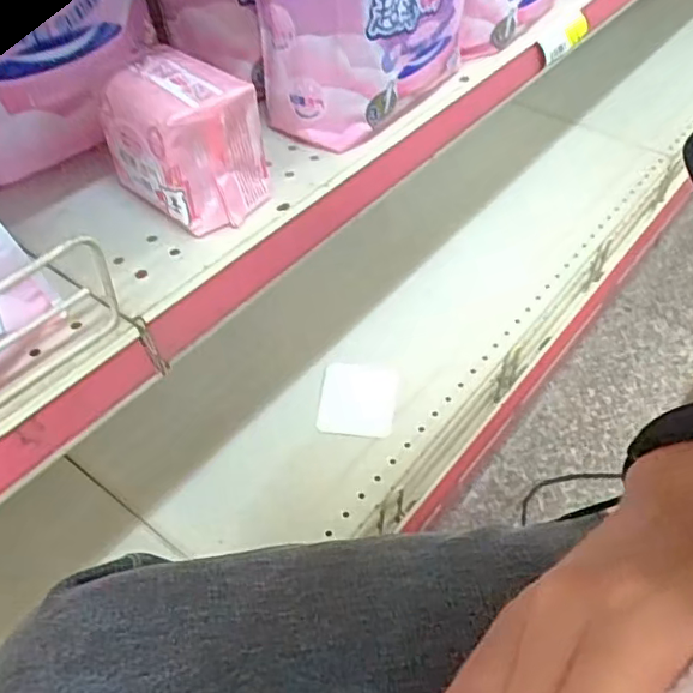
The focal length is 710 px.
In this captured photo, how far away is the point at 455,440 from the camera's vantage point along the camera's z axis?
0.716 metres

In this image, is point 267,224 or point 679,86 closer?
point 267,224

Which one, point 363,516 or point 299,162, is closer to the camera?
point 299,162

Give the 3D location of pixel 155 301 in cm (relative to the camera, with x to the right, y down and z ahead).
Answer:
(-10.3, -2.4, 38.2)

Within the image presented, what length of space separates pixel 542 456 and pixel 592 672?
77.3 cm

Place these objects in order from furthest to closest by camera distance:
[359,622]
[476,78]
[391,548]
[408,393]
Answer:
[408,393]
[476,78]
[391,548]
[359,622]

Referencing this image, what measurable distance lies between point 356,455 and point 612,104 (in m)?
0.758

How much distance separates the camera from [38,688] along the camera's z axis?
0.915 ft

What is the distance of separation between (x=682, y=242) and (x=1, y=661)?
113.7cm

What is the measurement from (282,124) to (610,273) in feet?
1.774

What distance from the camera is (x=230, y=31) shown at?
46.5 cm

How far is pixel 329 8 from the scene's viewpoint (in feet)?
1.349

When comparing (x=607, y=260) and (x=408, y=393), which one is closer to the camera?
(x=408, y=393)

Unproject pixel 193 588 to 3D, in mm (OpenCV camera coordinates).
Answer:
(-68, 107, 315)

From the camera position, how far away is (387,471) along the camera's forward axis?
0.691 m

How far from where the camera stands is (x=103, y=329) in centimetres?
36.6

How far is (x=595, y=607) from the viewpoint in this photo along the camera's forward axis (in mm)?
176

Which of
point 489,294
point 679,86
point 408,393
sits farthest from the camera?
point 679,86

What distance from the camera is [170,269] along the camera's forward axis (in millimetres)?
399

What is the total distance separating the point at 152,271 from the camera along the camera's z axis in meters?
0.398

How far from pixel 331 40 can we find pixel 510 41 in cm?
20.3

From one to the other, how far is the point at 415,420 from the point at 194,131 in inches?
16.90

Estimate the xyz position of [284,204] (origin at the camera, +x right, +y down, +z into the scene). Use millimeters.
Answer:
(-38, -87, 436)
